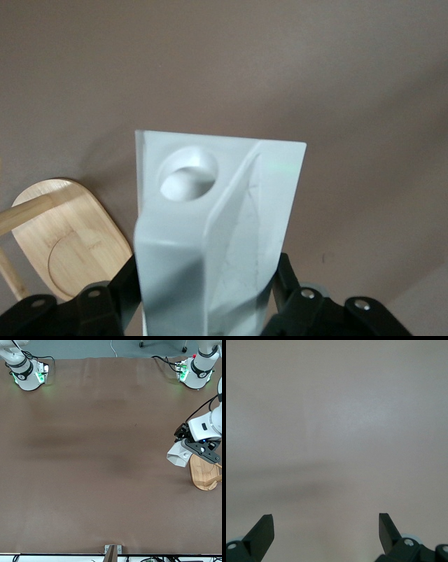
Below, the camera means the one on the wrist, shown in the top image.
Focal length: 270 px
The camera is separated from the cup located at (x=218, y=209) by 118 mm.
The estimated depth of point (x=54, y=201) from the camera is 415 mm.
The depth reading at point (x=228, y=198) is 124 mm.
